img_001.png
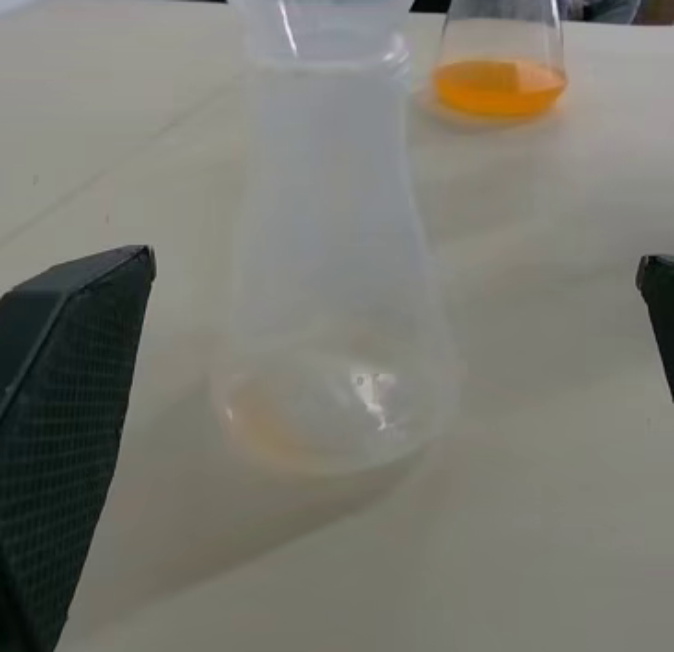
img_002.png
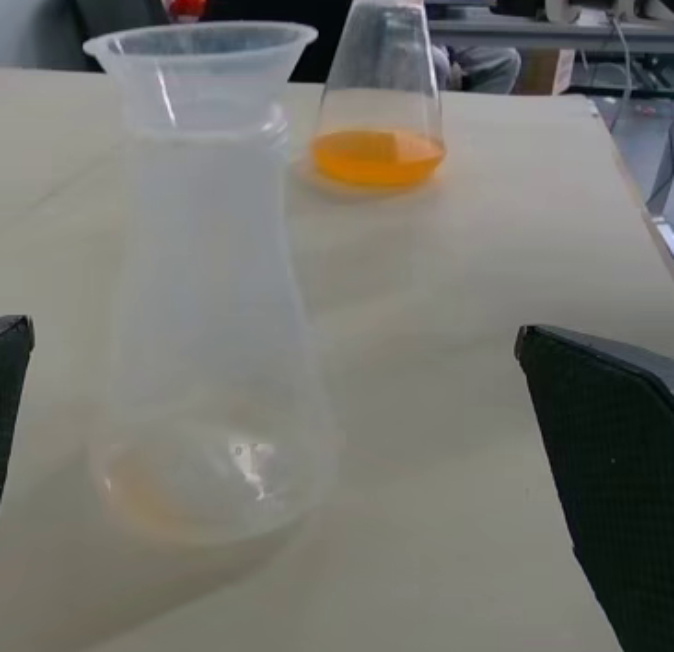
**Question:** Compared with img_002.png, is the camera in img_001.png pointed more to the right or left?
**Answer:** left

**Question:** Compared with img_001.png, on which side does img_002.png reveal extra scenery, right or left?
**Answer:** right

